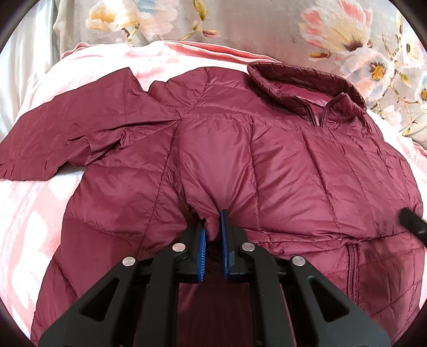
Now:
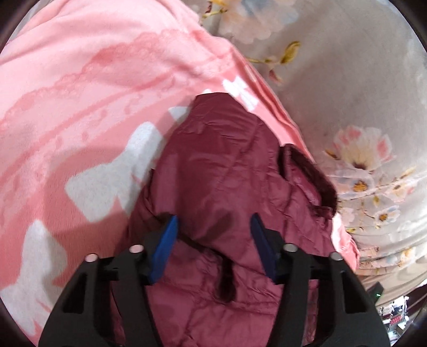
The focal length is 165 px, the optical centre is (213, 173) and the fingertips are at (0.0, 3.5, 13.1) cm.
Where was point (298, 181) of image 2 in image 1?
[293, 93]
